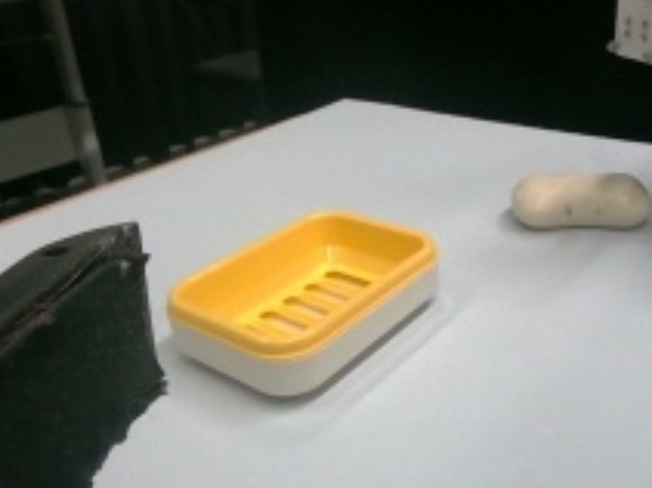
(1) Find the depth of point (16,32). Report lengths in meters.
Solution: 1.843 m
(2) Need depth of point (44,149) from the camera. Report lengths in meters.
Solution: 1.793 m
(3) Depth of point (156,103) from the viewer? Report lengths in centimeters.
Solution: 219.3 cm
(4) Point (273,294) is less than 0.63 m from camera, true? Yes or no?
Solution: yes
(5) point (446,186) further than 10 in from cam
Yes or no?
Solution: yes
